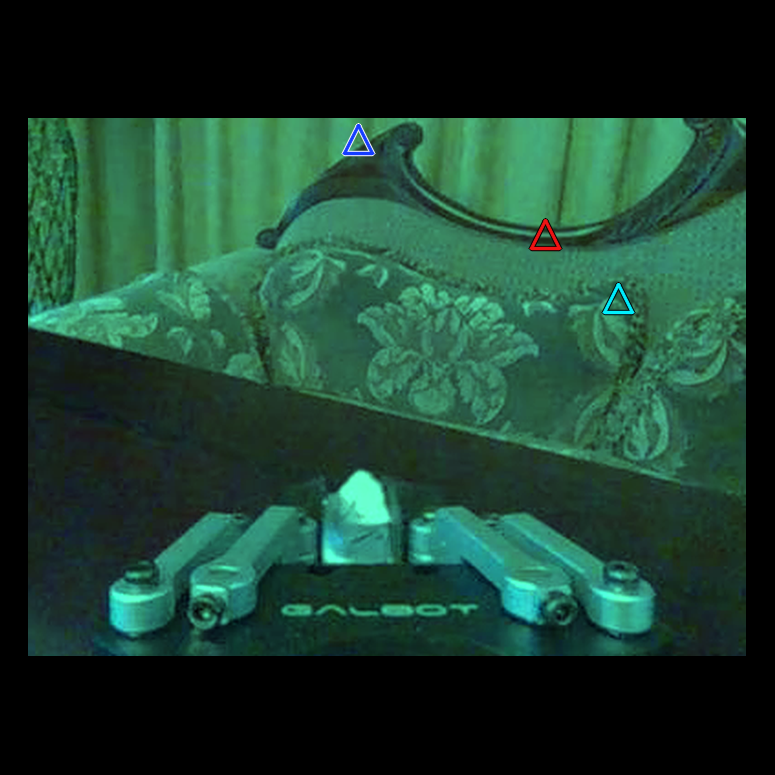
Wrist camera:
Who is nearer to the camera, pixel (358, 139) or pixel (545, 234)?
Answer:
pixel (545, 234)
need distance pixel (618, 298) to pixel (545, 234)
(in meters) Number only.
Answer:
0.24
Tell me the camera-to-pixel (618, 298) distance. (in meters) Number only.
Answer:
1.27
